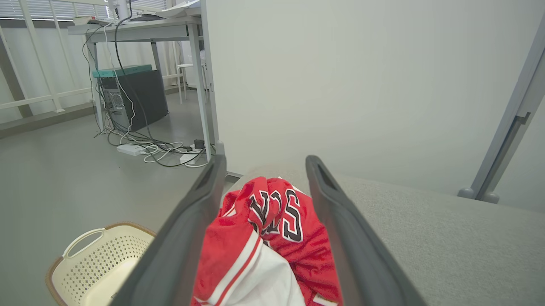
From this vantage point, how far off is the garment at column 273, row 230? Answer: 0.242 metres
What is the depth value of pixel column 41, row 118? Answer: 2.141 metres
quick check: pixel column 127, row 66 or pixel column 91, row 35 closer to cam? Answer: pixel column 91, row 35
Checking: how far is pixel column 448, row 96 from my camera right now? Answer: 0.587 metres
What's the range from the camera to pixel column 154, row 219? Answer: 0.949 metres
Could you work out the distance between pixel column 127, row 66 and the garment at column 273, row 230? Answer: 2.211 metres
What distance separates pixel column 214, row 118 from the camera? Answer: 1.001 metres
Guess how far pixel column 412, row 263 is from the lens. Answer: 0.284 metres
